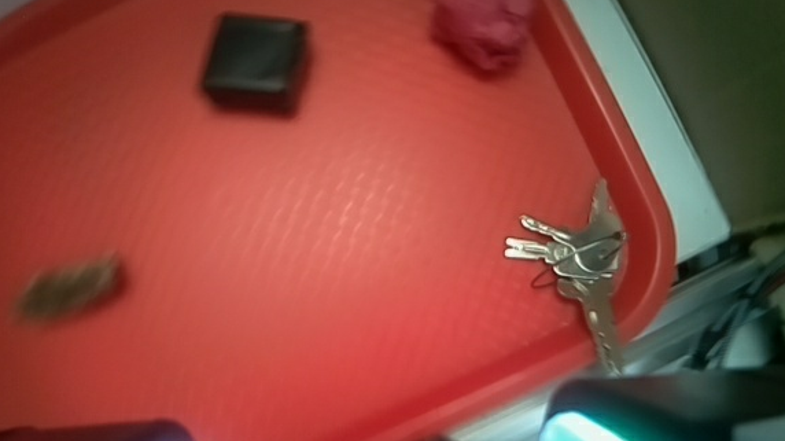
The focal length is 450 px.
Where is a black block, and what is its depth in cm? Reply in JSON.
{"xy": [255, 69], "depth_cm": 21.9}
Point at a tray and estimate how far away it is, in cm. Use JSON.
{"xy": [323, 309], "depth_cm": 23.4}
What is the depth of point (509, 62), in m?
0.24
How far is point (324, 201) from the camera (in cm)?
23.7
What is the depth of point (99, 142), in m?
0.24
